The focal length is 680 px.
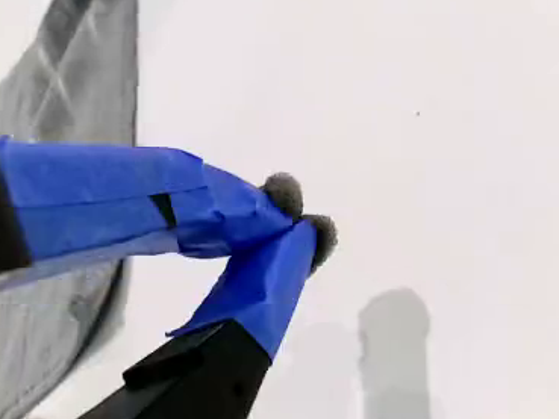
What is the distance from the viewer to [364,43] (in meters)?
0.207

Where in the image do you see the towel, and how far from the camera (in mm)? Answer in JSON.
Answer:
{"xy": [65, 99], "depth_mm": 408}

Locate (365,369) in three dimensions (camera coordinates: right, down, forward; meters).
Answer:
(0.021, 0.039, 0.169)

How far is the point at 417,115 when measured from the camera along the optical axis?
0.180 meters

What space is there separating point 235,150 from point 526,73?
4.74 inches

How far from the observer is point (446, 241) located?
16.0 centimetres

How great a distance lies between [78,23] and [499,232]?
35.8cm

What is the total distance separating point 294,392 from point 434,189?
0.217 feet

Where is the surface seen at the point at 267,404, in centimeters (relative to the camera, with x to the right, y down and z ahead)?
(-0.3, 5.3, 19.5)

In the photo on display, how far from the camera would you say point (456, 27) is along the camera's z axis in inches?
6.95

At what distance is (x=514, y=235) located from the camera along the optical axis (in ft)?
0.475

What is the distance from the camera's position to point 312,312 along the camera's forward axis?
0.191 metres

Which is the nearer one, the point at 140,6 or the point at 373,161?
the point at 373,161

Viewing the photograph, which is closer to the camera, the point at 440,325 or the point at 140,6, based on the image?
the point at 440,325

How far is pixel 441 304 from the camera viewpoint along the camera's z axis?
0.511ft

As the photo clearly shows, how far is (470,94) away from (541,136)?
26 millimetres

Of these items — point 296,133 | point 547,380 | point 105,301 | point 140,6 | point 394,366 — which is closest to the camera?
point 547,380

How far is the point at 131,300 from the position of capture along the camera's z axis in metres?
0.272
